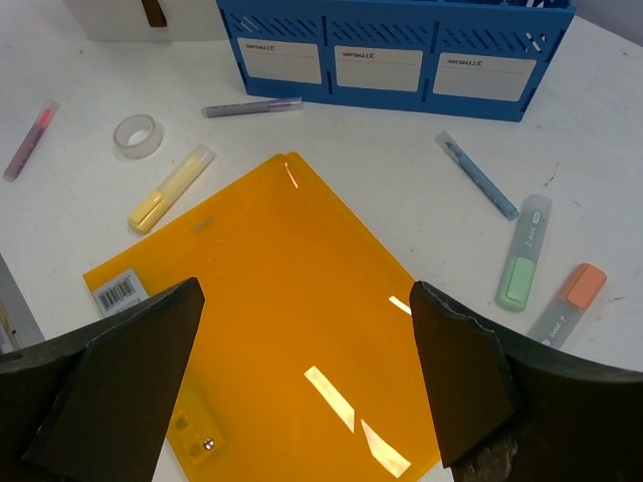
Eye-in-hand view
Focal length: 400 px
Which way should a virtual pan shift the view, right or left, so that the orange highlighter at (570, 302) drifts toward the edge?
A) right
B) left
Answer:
B
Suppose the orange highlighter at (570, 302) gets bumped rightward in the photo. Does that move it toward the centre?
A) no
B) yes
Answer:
A
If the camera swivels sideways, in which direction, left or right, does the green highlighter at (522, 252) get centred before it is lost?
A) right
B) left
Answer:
A
